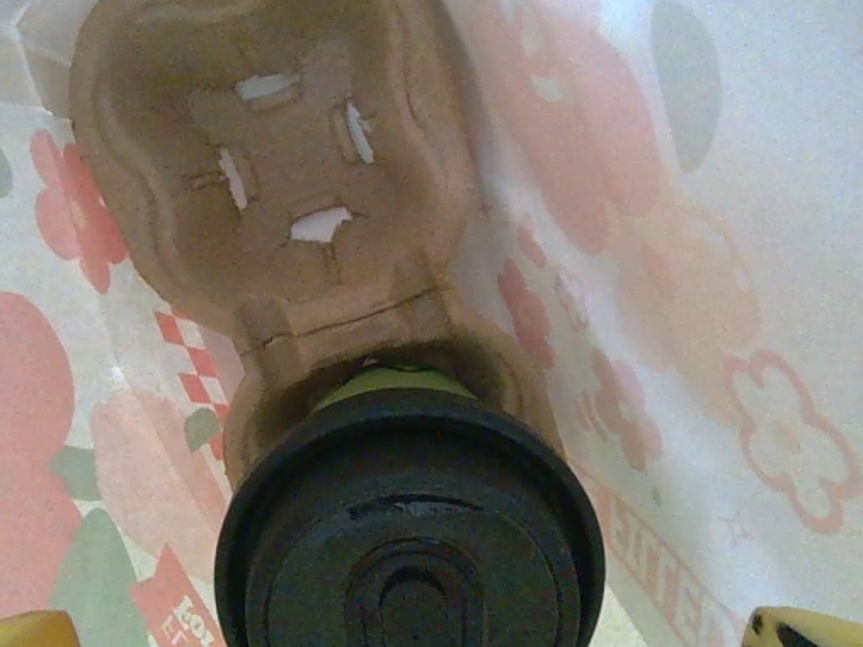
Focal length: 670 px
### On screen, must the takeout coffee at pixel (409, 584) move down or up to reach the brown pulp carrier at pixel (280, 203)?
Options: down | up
up

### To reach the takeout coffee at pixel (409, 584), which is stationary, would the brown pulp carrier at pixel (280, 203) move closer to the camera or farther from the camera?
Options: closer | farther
closer

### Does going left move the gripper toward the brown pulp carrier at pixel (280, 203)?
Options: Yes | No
Yes

